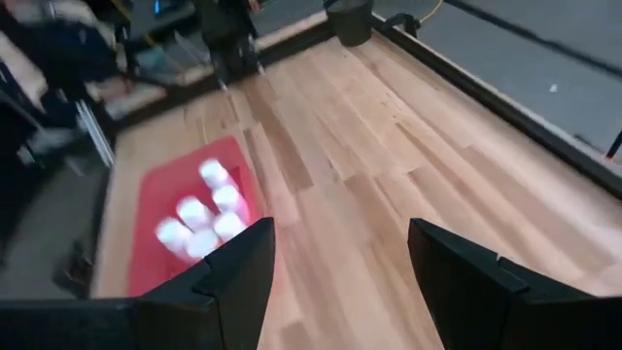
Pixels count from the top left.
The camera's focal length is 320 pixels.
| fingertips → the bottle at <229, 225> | 34.7 centimeters |
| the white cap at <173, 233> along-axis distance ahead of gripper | 29.2 centimeters |
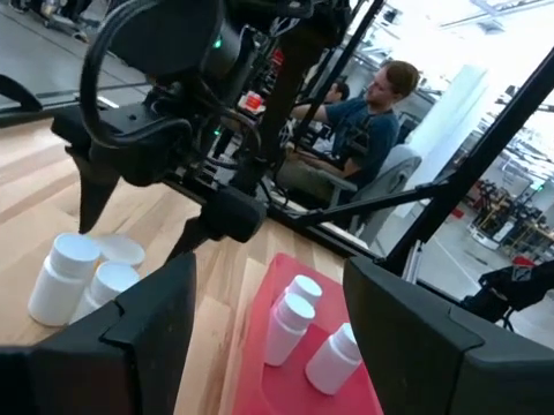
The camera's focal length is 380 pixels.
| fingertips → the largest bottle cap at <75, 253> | 22.6 centimeters |
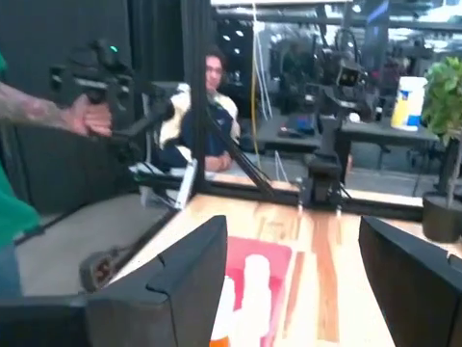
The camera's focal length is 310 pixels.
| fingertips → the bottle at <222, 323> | 34.0 centimeters |
